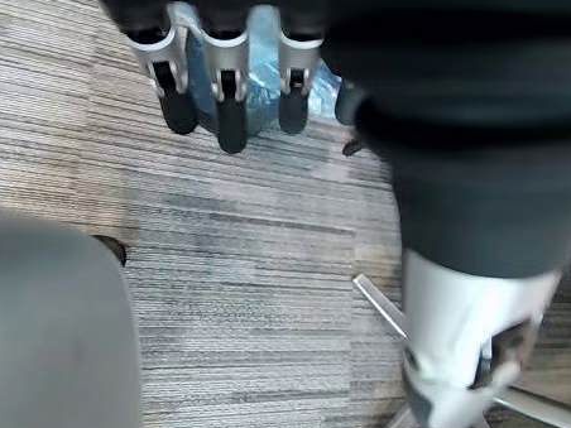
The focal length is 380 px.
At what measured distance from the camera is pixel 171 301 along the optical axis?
564 mm

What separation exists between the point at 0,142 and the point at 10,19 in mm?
174

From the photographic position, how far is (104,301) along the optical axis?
0.149 metres

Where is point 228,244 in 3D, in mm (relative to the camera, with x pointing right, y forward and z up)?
(-92, 608, -48)

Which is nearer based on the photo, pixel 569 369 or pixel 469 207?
pixel 469 207

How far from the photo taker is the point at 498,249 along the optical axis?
73 mm

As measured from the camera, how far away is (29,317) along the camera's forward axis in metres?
0.115

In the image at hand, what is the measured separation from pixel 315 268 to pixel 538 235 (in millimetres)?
606

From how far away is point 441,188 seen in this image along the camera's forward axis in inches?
2.28

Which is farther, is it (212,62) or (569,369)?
(569,369)

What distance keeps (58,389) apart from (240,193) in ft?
1.688

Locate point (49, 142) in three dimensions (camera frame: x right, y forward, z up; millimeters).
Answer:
(-327, 518, 100)

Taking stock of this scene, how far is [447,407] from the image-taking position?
0.110 m

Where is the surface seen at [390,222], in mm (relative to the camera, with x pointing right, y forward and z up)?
(203, 745, -17)

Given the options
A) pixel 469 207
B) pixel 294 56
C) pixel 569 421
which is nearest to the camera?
pixel 469 207

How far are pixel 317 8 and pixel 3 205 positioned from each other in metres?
0.574

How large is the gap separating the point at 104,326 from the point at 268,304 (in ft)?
1.624

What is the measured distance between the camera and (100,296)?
0.147m

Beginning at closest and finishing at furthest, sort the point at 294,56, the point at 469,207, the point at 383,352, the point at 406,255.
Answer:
the point at 469,207
the point at 406,255
the point at 294,56
the point at 383,352

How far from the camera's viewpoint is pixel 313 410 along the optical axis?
64.3 centimetres

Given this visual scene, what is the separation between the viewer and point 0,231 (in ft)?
0.387

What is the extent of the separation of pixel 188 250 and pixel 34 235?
1.506ft

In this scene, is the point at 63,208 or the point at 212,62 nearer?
the point at 212,62
